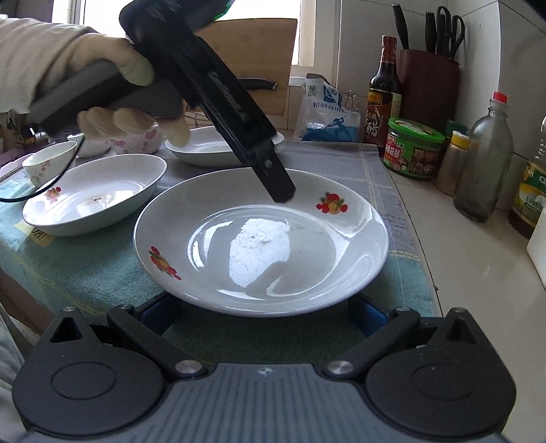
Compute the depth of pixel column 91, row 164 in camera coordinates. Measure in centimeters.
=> 28.8 centimeters
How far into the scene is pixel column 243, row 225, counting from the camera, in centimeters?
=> 21.4 centimeters
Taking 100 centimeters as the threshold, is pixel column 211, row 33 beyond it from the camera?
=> No
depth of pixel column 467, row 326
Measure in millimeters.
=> 66 millimeters
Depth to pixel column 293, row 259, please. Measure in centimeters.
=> 18.2 centimeters
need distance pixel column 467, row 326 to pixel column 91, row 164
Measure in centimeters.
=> 40.7 centimeters
